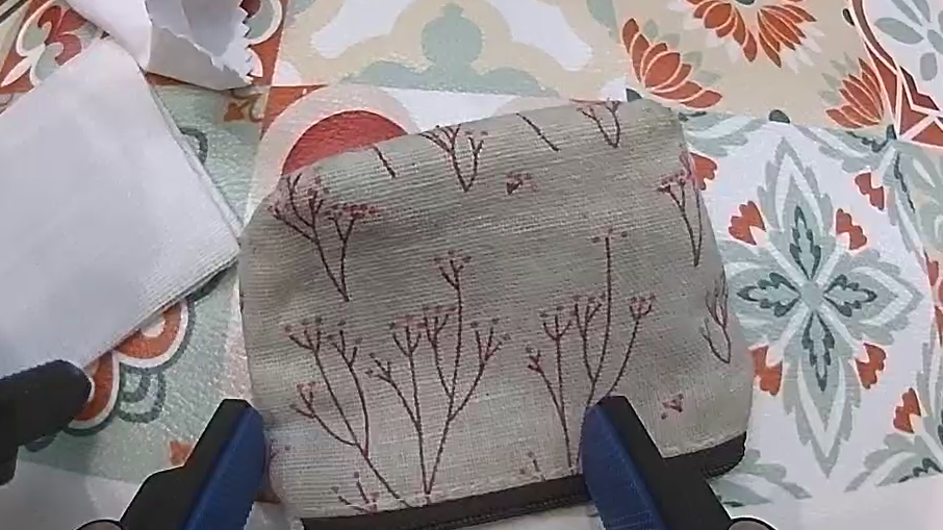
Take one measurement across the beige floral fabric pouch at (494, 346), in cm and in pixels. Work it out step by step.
Physical size ≈ 7.5 cm
Edges: (449, 126), (528, 510)
Apparent size = sqrt((528 - 449)^2 + (510 - 126)^2) = 392 px
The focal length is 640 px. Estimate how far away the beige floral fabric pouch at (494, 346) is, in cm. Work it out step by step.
Distance from the camera = focal length * physical size / apparent size = 640 * 7.5 / 392 = 12.2 cm
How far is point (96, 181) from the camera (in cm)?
14.1
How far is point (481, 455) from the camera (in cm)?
11.7
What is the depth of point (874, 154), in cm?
15.3
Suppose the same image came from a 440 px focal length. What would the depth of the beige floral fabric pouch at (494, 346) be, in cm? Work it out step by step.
Distance from the camera = focal length * physical size / apparent size = 440 * 7.5 / 392 = 8.4 cm
